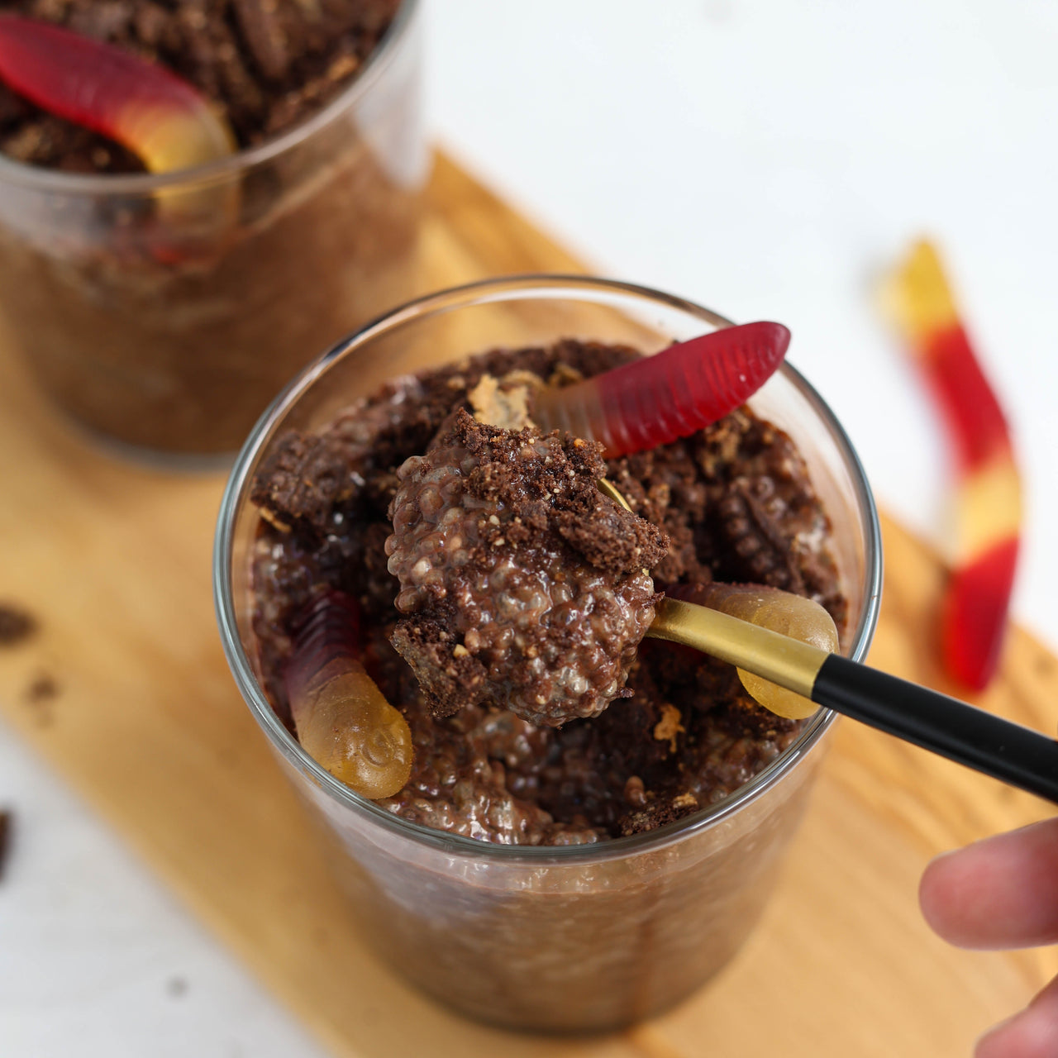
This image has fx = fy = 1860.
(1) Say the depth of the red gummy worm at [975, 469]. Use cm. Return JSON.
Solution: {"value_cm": 30.8}
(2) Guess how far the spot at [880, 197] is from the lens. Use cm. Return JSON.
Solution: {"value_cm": 33.8}
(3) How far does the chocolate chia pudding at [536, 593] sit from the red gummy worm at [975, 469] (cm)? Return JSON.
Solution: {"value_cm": 13.5}
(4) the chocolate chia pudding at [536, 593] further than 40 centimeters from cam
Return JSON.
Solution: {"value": false}
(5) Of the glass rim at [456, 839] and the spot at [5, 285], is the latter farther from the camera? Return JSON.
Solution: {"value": true}
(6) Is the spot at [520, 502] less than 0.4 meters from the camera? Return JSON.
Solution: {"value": true}
